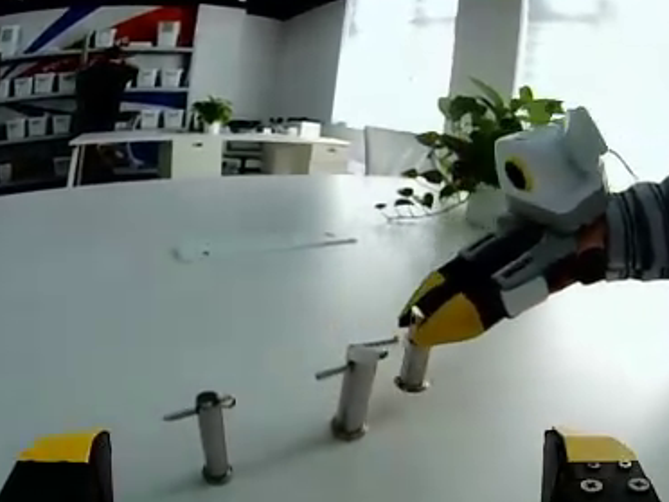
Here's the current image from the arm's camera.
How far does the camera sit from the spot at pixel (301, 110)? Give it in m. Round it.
About 4.98m.

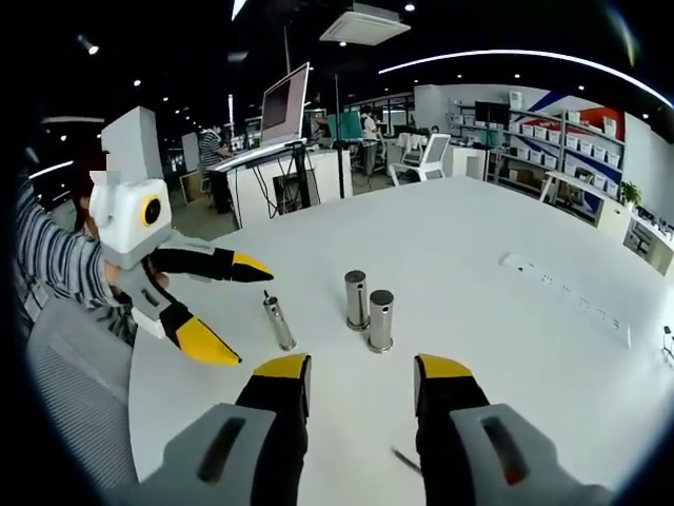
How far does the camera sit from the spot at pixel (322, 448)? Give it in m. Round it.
About 0.12m.

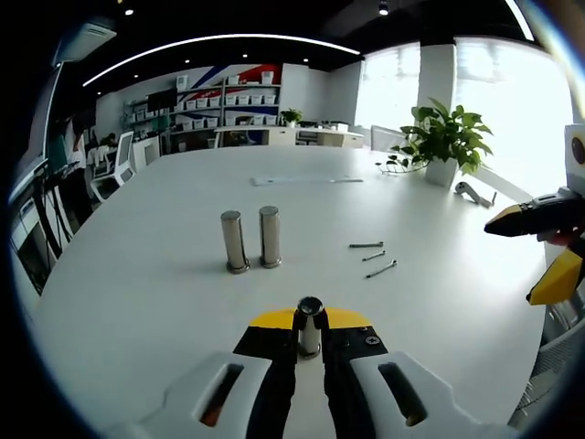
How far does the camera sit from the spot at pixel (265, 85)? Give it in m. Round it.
About 4.03m.

